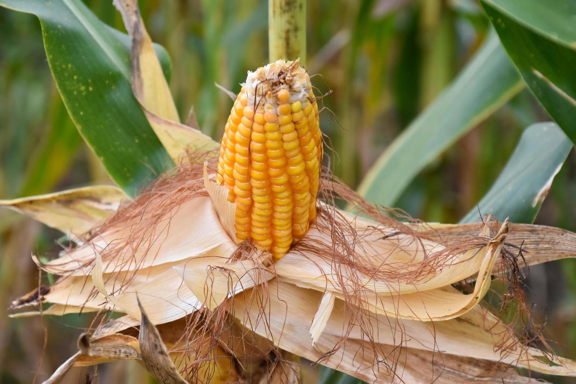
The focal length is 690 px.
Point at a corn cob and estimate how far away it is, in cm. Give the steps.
Location: (273, 156)
Endpoints: (273, 257), (277, 61)
Size in pixels = sqrt((277 - 273)^2 + (257 - 61)^2) = 196 px
Physical size: about 9.7 cm
Depth = focal length * physical size / size in pixels = 690 * 9.7 / 196 = 34.1 cm
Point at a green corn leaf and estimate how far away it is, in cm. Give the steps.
Location: (443, 122)
Endpoints: (366, 198), (508, 58)
Size in pixels = sqrt((508 - 366)^2 + (198 - 58)^2) = 199 px
Physical size: about 16.0 cm
Depth = focal length * physical size / size in pixels = 690 * 16.0 / 199 = 55.5 cm
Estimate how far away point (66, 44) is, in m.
0.44
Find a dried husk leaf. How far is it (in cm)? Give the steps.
Location: (153, 243)
Endpoints: (44, 268), (220, 225)
Size in pixels = sqrt((220 - 44)^2 + (268 - 225)^2) = 181 px
Physical size: about 10.0 cm
Depth = focal length * physical size / size in pixels = 690 * 10.0 / 181 = 38.1 cm
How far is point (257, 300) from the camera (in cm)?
36.3
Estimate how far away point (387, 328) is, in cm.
37.3
